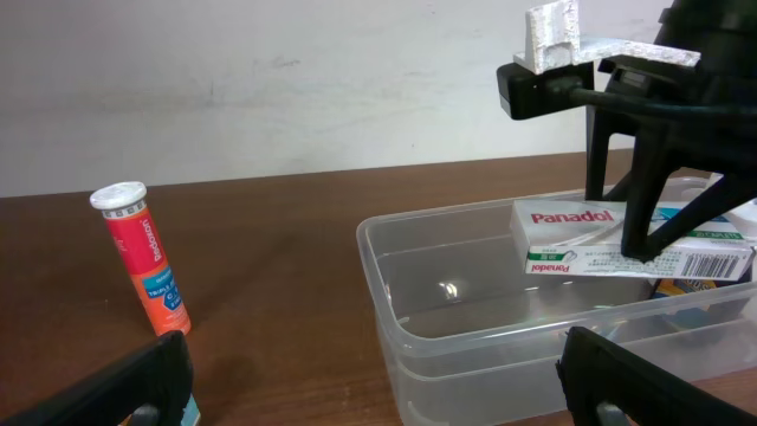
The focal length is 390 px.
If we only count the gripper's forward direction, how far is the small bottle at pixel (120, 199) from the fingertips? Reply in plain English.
The approach-axis offset between the TCP and the small bottle at pixel (120, 199) is 16.2 cm.
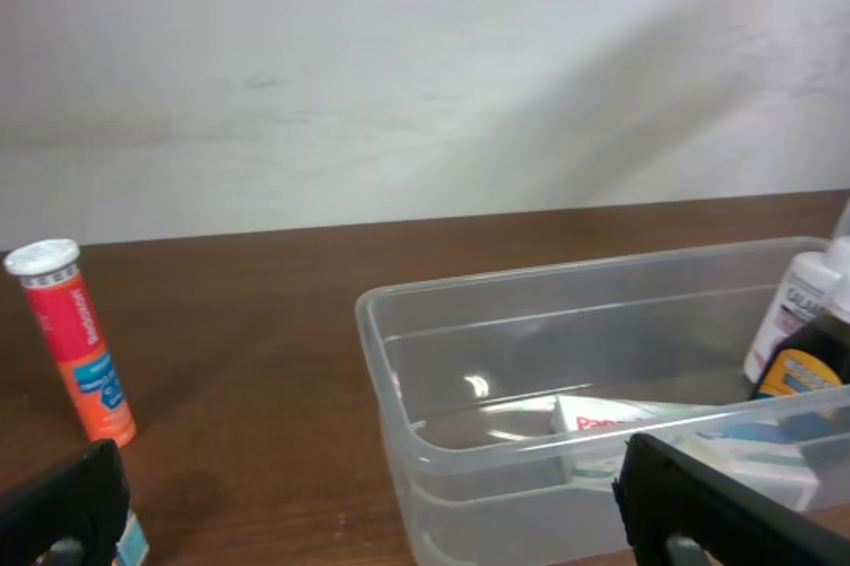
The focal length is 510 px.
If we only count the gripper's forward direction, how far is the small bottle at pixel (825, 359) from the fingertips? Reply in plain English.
The approach-axis offset between the TCP and the small bottle at pixel (825, 359) is 15.6 cm.
